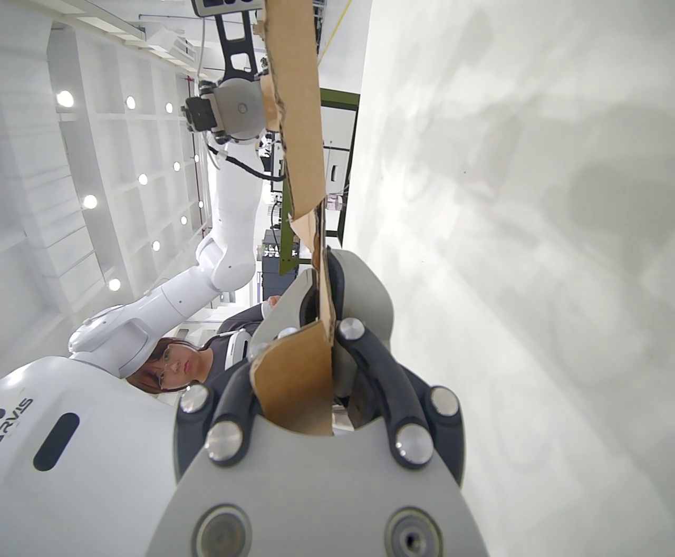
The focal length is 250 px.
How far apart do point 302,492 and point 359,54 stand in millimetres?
3502

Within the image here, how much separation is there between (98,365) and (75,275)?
5087 mm

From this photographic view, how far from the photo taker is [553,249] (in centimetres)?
15.6

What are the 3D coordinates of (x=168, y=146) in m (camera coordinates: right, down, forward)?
(-3.888, -2.839, 5.831)

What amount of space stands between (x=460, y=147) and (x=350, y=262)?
0.213 metres

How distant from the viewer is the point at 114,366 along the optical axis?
446 mm

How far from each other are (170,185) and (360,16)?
216.13 inches

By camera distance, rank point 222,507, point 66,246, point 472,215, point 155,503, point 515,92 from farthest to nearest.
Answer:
point 66,246 > point 155,503 > point 472,215 > point 515,92 > point 222,507

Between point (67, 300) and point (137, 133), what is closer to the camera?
point (67, 300)

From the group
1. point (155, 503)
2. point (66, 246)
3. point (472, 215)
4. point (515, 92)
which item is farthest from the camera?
point (66, 246)

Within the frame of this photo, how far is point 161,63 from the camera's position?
528.5cm

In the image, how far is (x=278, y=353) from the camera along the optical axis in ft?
0.237

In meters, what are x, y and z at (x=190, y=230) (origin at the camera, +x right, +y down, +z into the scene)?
(-3.875, -0.971, 6.821)

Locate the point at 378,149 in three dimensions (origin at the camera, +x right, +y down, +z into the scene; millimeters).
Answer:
(88, -215, 457)

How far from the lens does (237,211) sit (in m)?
0.406

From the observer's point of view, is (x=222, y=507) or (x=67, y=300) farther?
(x=67, y=300)

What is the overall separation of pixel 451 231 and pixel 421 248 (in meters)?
0.061

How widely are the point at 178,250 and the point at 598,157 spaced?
24.793 feet

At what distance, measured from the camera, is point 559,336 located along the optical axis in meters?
0.151

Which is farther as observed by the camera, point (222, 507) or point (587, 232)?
point (587, 232)

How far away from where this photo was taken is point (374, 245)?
1.599ft

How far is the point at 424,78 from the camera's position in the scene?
12.06 inches

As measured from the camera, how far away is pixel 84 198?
3.976 metres
